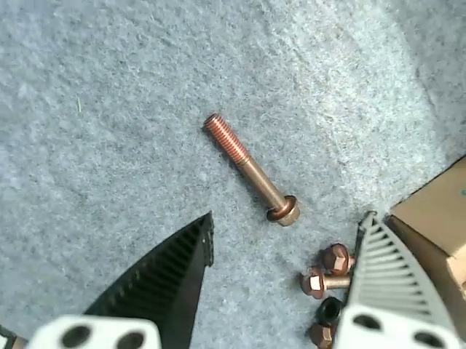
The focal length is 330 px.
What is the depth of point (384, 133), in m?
0.193
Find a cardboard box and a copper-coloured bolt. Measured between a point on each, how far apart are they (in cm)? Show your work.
Cardboard box: pixel (429, 221), depth ≈ 18.9 cm
Copper-coloured bolt: pixel (284, 212), depth ≈ 18.5 cm
Gap across the image ≈ 8.4 cm
Depth gap = 18.9 - 18.5 = 0.4 cm
Total distance = √(gap across the image² + depth gap²) = √(8.4² + 0.4²) = 8.4 cm
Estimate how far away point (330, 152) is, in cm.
19.1
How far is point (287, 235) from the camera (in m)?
0.206
